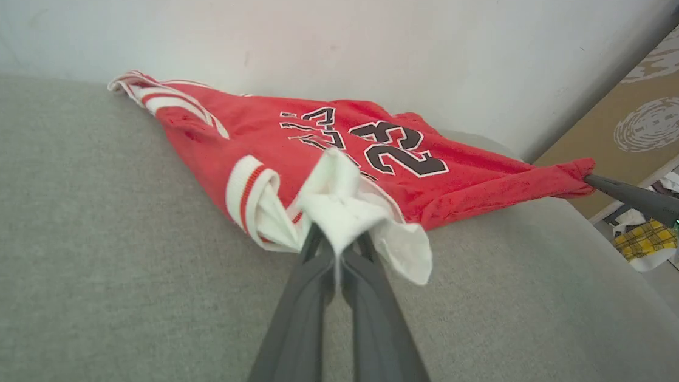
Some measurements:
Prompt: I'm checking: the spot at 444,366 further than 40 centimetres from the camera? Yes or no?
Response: no

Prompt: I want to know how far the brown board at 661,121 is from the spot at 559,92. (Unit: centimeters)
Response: around 23.3 centimetres

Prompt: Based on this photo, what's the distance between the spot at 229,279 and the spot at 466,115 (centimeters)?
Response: around 71.2 centimetres

